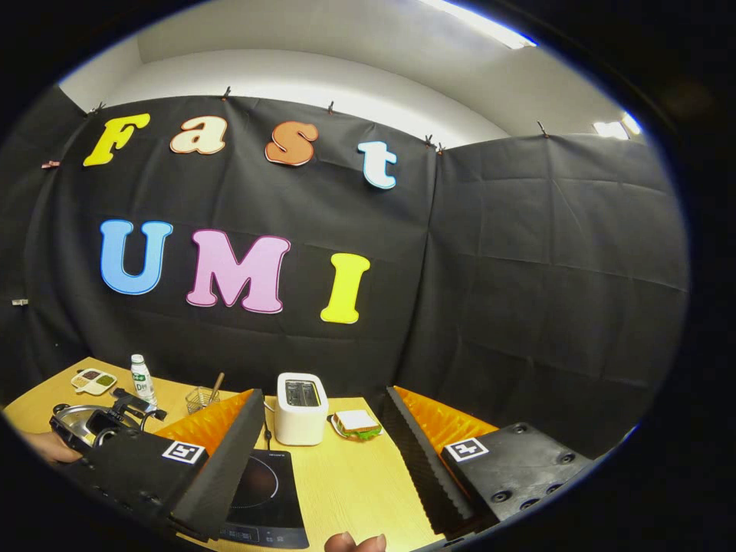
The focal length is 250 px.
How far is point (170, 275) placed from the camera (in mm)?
683

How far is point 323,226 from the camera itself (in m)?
0.94

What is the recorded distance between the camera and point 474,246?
1.00m

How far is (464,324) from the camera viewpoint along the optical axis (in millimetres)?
941

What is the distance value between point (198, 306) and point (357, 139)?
112.1 cm

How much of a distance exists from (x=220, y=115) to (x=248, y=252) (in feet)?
2.56

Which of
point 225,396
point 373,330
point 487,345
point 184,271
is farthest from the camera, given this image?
point 373,330

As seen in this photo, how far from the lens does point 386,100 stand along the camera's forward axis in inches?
47.78

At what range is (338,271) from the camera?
3.165 ft

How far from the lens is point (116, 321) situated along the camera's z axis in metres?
0.55

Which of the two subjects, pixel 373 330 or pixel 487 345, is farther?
pixel 373 330

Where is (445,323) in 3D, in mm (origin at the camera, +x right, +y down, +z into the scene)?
(338, 228, 1011)

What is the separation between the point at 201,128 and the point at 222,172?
31.6cm

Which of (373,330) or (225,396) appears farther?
(373,330)

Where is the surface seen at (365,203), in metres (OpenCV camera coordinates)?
(-0.003, -0.356, 1.033)

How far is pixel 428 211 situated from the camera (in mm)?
1197

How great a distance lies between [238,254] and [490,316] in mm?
986

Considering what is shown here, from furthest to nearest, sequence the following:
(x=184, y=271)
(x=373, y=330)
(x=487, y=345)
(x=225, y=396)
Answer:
(x=373, y=330) > (x=487, y=345) > (x=184, y=271) > (x=225, y=396)

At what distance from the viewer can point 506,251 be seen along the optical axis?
885 mm

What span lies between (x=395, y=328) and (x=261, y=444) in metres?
0.77

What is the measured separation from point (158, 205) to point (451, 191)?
1.34 meters

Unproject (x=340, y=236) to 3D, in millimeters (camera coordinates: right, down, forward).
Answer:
(-106, -180, 974)

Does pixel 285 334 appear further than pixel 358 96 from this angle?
No
